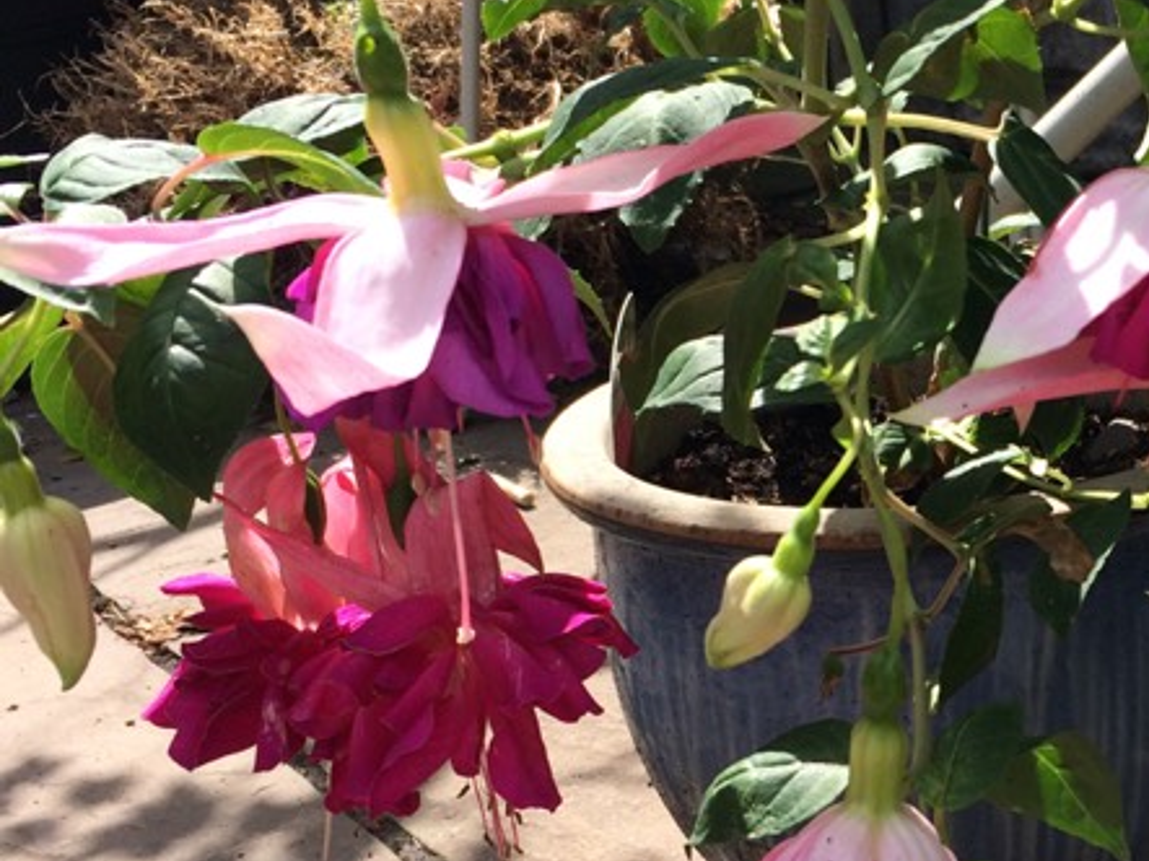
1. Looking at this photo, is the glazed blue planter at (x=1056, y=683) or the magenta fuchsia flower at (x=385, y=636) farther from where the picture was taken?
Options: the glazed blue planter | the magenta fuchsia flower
the glazed blue planter
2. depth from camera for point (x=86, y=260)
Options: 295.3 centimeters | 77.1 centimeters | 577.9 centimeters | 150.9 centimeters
77.1 centimeters
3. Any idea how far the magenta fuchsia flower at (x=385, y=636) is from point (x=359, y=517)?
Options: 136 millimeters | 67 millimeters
67 millimeters
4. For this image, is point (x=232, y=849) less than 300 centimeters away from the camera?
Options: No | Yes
Yes
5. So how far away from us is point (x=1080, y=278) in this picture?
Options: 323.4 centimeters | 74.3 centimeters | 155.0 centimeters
74.3 centimeters
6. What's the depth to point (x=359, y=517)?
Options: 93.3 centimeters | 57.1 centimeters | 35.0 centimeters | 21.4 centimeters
93.3 centimeters
